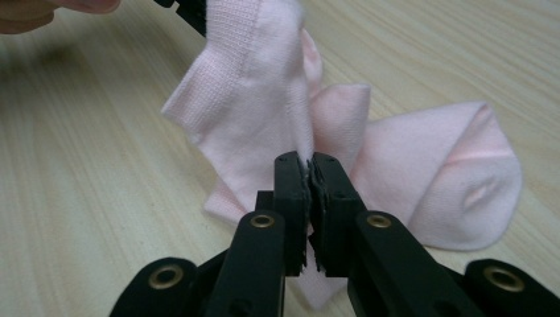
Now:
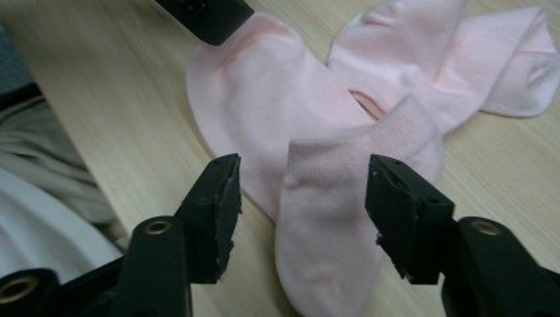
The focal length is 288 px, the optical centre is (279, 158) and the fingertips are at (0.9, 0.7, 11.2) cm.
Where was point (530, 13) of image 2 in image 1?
[467, 112]
